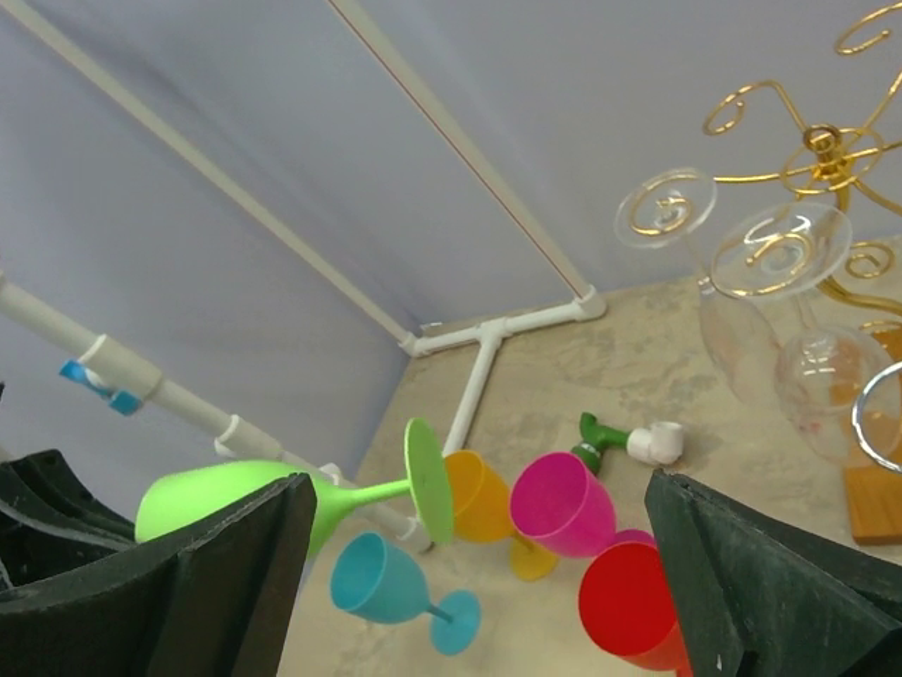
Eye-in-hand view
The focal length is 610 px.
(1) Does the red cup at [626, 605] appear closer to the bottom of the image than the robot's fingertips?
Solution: yes
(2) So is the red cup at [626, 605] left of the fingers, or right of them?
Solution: right
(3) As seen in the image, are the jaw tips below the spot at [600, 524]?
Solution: no
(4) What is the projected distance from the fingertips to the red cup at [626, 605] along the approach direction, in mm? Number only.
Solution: 99
